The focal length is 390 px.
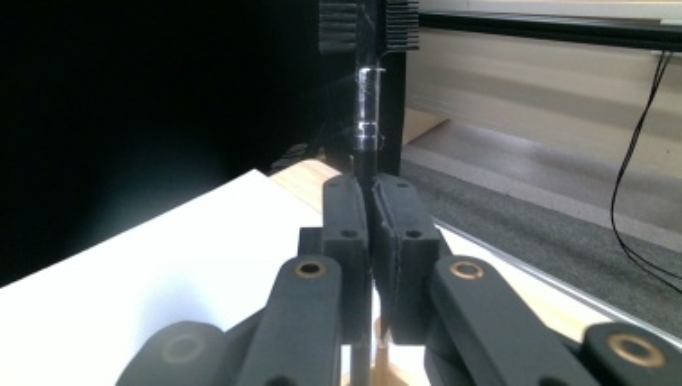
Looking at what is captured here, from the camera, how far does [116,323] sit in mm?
382

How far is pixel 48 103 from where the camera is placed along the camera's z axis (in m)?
0.616

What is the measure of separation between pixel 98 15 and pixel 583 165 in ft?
5.563

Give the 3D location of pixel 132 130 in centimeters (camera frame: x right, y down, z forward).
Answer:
(-38.8, -11.6, 71.2)

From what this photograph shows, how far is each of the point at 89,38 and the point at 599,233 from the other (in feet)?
4.856

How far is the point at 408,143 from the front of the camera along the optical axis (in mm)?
1935

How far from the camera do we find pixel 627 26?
72.7cm

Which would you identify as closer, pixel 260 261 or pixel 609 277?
pixel 260 261

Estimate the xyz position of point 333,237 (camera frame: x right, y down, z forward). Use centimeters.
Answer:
(-0.2, 0.9, 7.9)

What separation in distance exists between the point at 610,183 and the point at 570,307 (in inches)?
54.51

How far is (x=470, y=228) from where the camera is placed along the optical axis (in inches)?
55.19

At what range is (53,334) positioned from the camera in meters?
0.379

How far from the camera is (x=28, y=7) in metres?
0.559

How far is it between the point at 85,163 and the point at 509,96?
4.148 ft

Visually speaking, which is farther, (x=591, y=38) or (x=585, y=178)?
(x=585, y=178)

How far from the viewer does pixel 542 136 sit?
1333 mm

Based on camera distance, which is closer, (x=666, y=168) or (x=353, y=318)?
(x=353, y=318)
